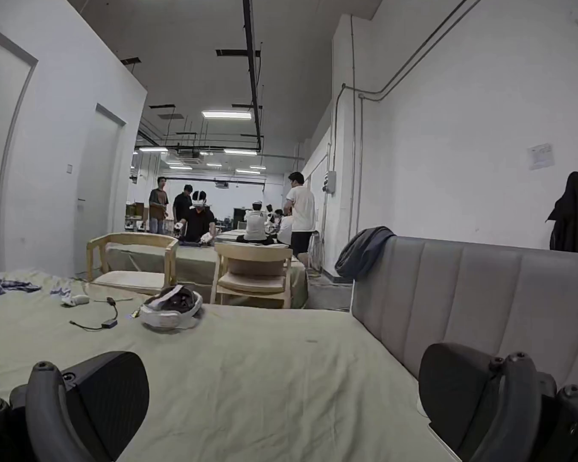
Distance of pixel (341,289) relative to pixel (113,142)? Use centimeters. Approximately 411.0 centimeters
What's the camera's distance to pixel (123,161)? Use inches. Approximately 126.5 inches
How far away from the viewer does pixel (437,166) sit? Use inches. Approximately 87.9 inches
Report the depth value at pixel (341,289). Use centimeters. Approximately 342.4 centimeters
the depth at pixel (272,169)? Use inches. Approximately 303.9 inches
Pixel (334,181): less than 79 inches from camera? No
